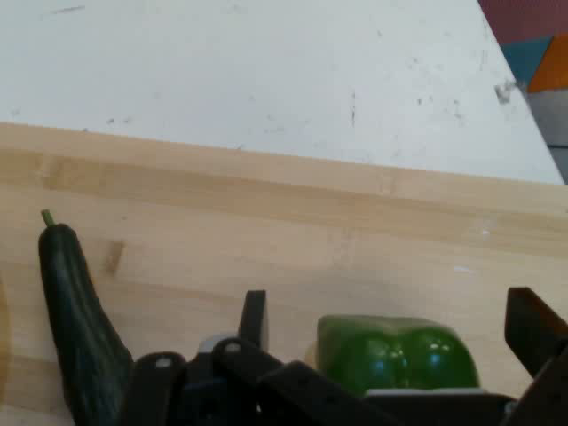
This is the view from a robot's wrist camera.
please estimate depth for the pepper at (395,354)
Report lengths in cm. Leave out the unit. 17.8
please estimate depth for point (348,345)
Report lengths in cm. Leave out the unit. 18.5
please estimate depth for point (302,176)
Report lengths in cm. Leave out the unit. 31.3
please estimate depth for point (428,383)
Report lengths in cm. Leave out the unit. 17.4
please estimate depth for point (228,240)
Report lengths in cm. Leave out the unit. 29.6
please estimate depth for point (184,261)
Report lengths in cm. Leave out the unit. 29.3
